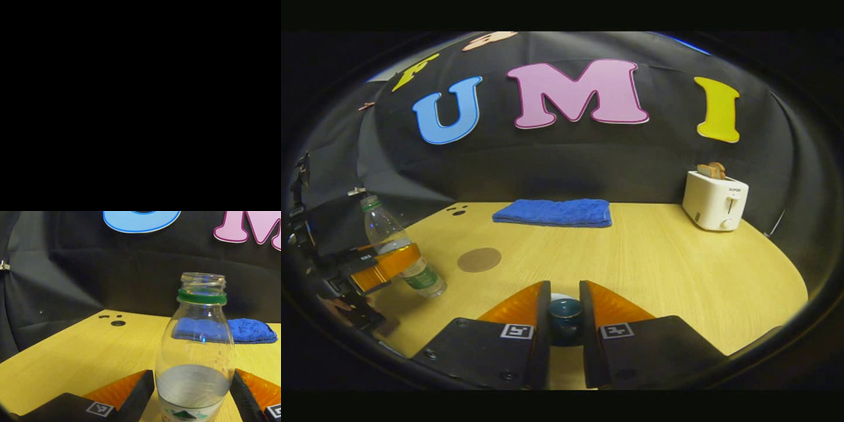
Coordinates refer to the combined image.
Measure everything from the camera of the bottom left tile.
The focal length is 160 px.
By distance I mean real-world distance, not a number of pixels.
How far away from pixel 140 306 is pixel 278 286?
538 millimetres

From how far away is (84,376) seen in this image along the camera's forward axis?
0.999ft

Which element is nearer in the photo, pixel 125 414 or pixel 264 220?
pixel 125 414

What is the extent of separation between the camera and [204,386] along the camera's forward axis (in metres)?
0.10

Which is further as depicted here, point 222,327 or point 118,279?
point 118,279

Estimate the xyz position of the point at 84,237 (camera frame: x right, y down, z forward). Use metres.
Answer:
(-0.240, -0.316, 0.526)

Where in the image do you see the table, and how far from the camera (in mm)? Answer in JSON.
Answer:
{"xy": [83, 356], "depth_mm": 375}

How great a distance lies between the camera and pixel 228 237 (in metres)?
0.39

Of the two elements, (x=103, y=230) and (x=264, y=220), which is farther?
(x=103, y=230)

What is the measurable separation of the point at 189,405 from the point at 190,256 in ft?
1.59

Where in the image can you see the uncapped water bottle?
(194, 361)

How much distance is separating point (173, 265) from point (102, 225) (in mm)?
314

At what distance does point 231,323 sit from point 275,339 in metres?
0.17

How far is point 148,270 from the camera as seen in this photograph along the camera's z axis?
53.5 centimetres

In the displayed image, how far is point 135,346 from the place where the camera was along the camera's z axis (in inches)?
16.94

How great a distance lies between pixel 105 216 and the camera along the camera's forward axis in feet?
1.50

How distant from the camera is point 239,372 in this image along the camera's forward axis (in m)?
0.12

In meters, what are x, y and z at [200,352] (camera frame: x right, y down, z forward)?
(0.037, 0.028, 0.098)

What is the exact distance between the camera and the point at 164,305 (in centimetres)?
59.6
